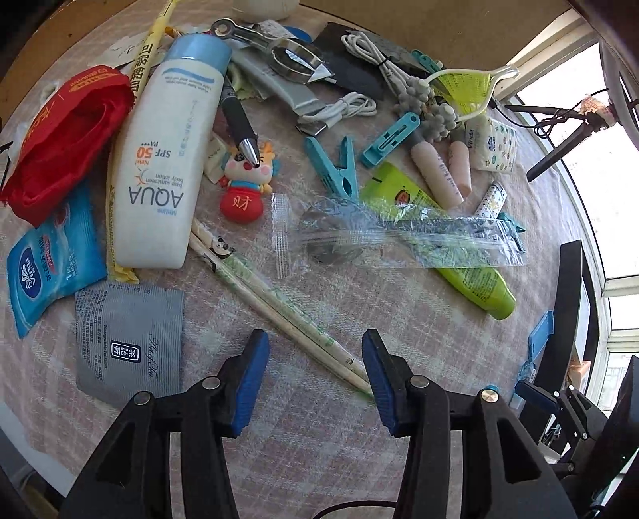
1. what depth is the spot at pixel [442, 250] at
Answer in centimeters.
That's 14.7 cm.
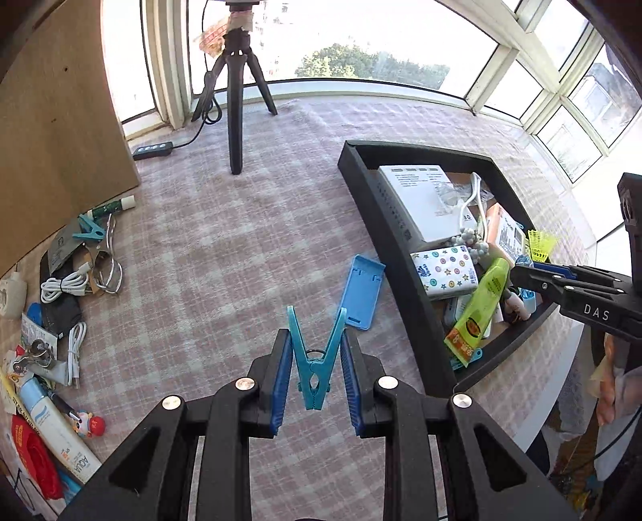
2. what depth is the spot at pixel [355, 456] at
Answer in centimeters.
That's 18.9 cm.
